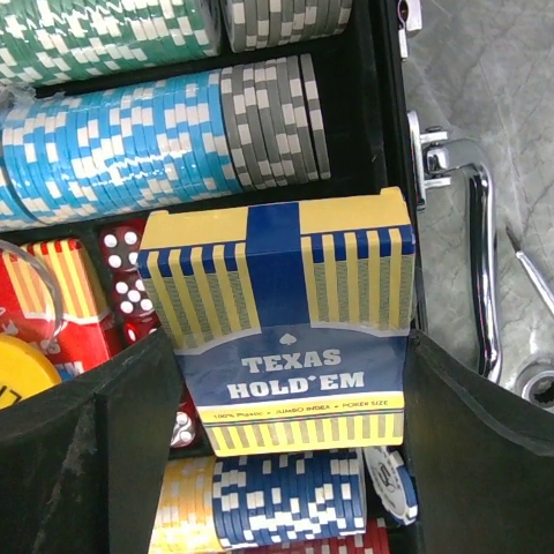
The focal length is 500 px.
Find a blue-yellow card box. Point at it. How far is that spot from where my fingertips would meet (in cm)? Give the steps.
Where the fingertips would meet: at (292, 337), depth ≈ 14.9 cm
Blue-yellow card box: at (279, 279), depth ≈ 12.0 cm
Ahead = object depth − fingertip depth = 12.0 − 14.9 = -2.9 cm
Right of the fingertips ≈ -0.2 cm
Down from the fingertips ≈ -1.7 cm
Distance = √(ahead² + right² + down²) = √((-2.9)² + (-0.2)² + (-1.7)²) = 3.4 cm
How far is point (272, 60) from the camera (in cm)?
15.3
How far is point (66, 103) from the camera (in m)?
0.154
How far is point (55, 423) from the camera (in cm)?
7.6
